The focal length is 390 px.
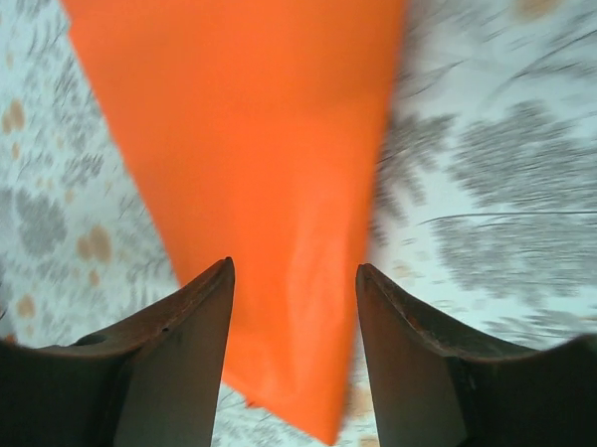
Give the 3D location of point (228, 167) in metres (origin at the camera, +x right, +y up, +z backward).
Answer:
(-0.048, 0.038, -0.266)

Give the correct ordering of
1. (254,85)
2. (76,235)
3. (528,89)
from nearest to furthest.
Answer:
1. (528,89)
2. (254,85)
3. (76,235)

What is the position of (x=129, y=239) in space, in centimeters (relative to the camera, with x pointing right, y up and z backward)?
(-18.1, -1.8, -41.9)

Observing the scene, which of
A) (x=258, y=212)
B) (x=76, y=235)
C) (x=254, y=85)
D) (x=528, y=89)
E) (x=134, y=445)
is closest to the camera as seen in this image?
(x=134, y=445)

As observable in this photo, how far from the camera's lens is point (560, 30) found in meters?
0.180

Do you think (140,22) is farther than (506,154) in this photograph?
Yes

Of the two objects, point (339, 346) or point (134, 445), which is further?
point (339, 346)

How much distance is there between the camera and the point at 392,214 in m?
0.246

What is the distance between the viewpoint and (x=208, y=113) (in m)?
0.263

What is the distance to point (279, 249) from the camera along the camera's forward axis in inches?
10.17

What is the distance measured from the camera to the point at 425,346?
72mm

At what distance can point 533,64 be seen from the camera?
189 millimetres

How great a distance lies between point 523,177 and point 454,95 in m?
0.057

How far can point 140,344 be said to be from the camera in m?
0.071

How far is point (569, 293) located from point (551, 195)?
0.052m

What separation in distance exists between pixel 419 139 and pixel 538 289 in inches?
4.12

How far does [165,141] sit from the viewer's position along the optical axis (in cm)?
29.1

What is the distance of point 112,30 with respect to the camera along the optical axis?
0.286 meters

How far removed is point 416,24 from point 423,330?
0.627 feet

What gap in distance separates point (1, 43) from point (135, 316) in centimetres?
57.7

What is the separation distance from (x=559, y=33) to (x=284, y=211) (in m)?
0.169

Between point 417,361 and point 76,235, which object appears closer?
point 417,361

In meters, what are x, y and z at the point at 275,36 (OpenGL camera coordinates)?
(-0.013, 0.108, -0.222)
